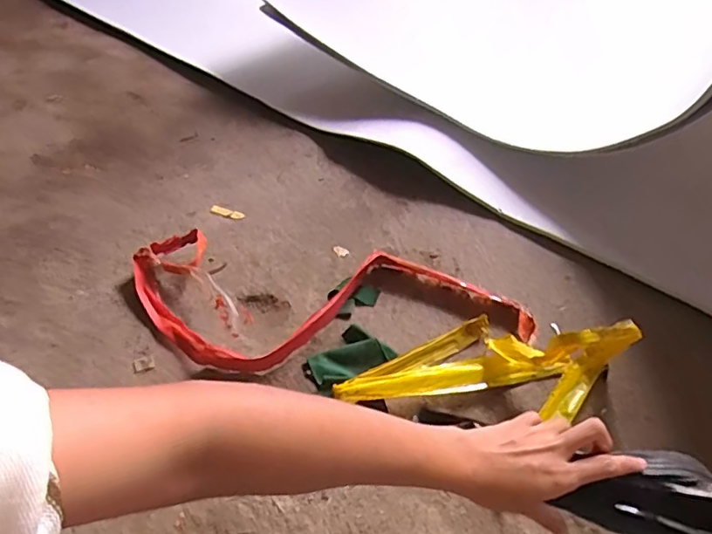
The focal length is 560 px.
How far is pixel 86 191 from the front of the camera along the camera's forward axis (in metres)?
1.004

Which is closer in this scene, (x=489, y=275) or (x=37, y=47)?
(x=489, y=275)

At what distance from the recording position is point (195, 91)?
4.051 feet

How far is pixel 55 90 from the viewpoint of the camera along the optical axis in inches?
47.80

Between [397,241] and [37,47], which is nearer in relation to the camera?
[397,241]

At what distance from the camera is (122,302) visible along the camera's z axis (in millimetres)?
841

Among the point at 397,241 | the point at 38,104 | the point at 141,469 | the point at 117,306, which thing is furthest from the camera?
the point at 38,104

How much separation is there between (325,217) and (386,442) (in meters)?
0.657

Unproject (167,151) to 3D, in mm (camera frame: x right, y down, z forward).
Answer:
(-364, -224, 1083)

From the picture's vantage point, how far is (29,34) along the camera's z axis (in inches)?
51.83

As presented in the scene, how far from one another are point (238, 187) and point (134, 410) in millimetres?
790

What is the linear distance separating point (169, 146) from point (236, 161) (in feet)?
0.497

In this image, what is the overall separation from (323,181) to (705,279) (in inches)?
25.73

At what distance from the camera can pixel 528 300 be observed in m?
0.844

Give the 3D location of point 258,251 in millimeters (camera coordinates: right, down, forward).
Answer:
(-160, -25, 923)

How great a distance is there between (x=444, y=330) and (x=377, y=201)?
0.293 meters

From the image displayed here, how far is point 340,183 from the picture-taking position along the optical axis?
3.400ft

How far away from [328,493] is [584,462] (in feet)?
1.057

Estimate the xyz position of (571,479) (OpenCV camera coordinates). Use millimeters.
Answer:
(162, 160, 420)

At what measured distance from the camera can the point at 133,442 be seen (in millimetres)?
248

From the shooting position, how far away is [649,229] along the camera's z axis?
905mm

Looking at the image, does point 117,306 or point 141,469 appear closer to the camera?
point 141,469

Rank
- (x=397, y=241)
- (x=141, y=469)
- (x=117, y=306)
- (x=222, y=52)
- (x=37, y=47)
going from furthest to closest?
1. (x=222, y=52)
2. (x=37, y=47)
3. (x=397, y=241)
4. (x=117, y=306)
5. (x=141, y=469)
